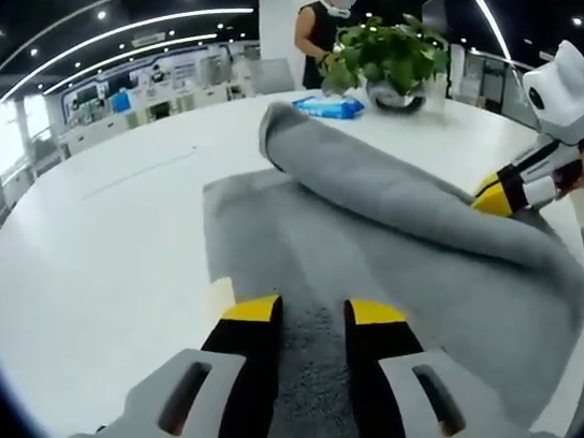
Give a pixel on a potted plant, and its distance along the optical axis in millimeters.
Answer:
(390,58), 425 millimeters

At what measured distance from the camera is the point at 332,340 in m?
0.10

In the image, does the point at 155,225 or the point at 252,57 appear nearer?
the point at 155,225

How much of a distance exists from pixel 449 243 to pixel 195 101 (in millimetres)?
2631

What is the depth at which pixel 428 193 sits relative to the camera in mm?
149

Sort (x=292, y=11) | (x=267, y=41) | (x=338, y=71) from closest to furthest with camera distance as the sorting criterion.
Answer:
1. (x=338, y=71)
2. (x=292, y=11)
3. (x=267, y=41)

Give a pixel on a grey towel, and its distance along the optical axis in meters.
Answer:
(419, 215), 0.147 meters

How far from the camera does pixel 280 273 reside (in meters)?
0.14

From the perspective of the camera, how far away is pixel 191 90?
219.3cm

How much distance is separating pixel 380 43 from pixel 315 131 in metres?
0.48

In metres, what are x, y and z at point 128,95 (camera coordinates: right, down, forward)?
(-2.048, -1.450, 1.927)

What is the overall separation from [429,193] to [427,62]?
0.50m

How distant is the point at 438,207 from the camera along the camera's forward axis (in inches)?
5.59

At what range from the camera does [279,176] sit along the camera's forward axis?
0.24 meters

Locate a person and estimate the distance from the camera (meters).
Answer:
(326, 32), 1.094 meters

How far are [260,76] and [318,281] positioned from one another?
2263 mm

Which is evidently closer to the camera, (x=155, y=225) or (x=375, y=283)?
(x=375, y=283)

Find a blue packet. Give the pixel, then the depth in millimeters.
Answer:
(332, 107), 485 millimeters

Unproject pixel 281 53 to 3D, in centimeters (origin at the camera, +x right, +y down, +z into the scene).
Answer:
(-19.9, -247.6, 275.9)

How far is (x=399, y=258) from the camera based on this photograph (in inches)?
5.50

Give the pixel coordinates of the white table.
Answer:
[106, 258]

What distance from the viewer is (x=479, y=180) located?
0.24m
